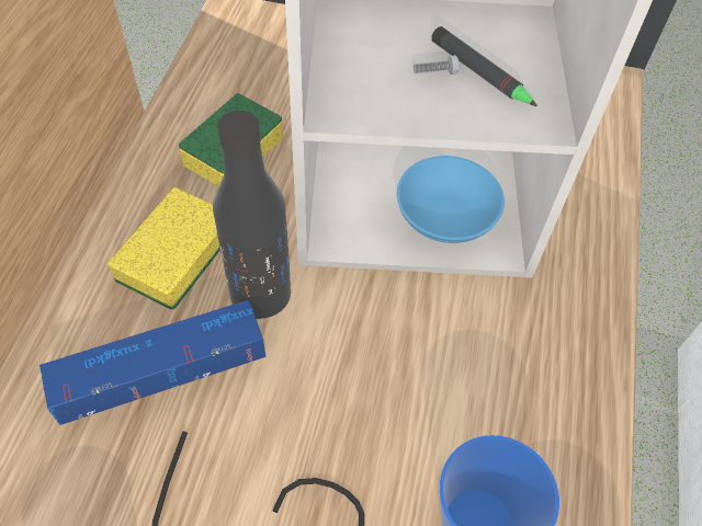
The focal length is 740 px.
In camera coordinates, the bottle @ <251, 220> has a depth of 0.591 metres.
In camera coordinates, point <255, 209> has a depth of 0.586 metres.
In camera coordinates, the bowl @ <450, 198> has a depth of 0.786 metres.
